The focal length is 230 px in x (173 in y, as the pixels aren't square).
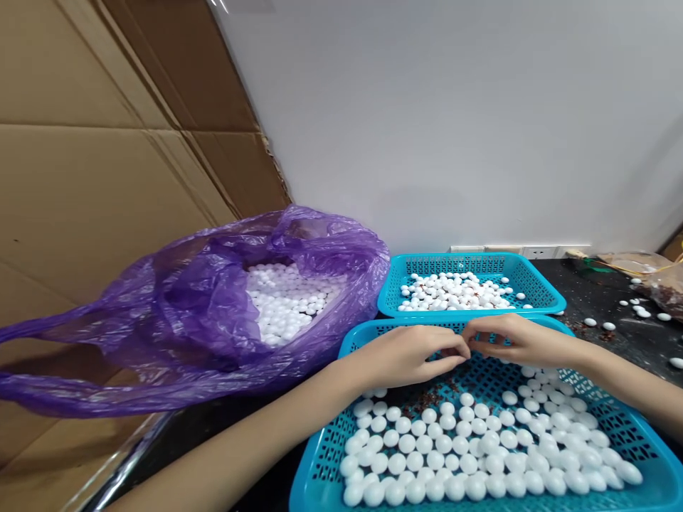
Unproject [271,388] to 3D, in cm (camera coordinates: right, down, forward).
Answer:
(-7.0, 19.2, 29.4)

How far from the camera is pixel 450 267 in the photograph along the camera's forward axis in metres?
0.45

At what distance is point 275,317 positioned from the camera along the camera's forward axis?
1.401 ft

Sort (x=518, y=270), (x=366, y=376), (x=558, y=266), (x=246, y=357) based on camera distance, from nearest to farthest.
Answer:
1. (x=366, y=376)
2. (x=246, y=357)
3. (x=518, y=270)
4. (x=558, y=266)

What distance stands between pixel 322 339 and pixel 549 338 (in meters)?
0.25

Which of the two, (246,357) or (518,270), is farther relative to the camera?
(518,270)

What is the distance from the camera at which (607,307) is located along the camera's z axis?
0.27 m

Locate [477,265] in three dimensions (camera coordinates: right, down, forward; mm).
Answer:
(281, 28, 427)

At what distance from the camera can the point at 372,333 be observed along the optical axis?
30.6cm

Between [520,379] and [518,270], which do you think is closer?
[520,379]

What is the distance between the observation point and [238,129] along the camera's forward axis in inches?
16.85

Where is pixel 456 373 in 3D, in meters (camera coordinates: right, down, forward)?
(0.140, 0.200, 0.262)

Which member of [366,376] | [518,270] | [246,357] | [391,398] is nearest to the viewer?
[366,376]

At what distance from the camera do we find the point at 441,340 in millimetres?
214

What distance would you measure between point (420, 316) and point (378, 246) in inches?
6.12

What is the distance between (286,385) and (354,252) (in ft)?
0.75

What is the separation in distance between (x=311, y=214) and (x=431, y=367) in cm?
35.0

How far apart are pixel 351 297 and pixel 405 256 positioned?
20.4 centimetres

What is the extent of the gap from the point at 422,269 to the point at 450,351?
0.810ft

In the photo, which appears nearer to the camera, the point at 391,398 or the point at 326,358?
the point at 391,398

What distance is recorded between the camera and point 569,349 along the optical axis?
16.1cm

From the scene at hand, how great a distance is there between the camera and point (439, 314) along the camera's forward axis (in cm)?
31.0

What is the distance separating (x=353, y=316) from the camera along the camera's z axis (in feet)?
1.00
